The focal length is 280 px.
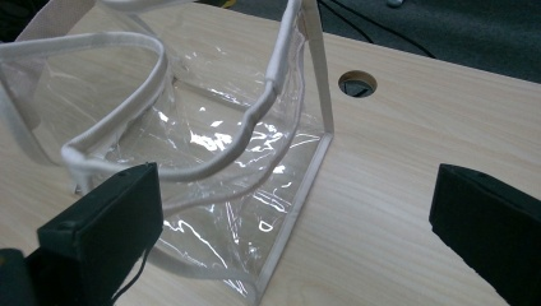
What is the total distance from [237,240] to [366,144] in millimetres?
178

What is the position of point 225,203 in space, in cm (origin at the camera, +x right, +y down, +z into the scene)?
(-4.8, 5.4, 29.5)

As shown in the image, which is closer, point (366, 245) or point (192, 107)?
point (366, 245)

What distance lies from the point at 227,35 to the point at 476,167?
0.386m

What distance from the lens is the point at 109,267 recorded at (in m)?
0.060

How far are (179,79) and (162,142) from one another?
10.9cm

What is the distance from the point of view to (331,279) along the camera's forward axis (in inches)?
9.81

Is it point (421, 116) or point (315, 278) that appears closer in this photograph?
point (315, 278)

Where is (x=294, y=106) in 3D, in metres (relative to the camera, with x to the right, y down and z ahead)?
(0.031, -0.059, 0.355)

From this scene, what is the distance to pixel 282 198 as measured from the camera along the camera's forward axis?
0.293m

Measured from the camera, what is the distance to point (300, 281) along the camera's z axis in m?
0.251

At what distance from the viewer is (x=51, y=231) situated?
52 mm

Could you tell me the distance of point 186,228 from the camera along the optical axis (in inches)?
11.18

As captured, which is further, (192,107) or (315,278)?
(192,107)

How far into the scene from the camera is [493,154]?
297mm

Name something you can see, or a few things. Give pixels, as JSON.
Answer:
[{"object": "bag", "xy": [211, 158]}]

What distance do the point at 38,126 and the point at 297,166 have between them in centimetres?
36.0

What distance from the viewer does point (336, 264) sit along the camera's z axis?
0.255 m
